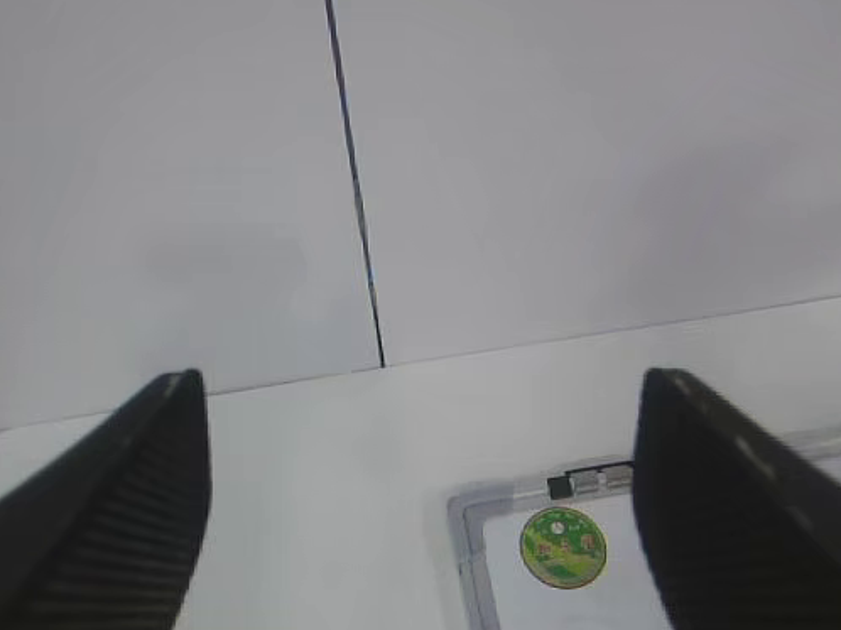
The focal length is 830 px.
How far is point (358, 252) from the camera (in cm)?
57.6
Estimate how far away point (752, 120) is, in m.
0.548
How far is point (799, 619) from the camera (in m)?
0.074
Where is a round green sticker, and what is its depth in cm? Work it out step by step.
Position in the image: (561, 548)
Opposite edges: (519, 548), (607, 548)
Apparent size = 607 - 519 = 88 px
Physical size ~ 5.5 cm
Distance from the camera = focal length * physical size / apparent size = 830 * 5.5 / 88 = 51.9 cm
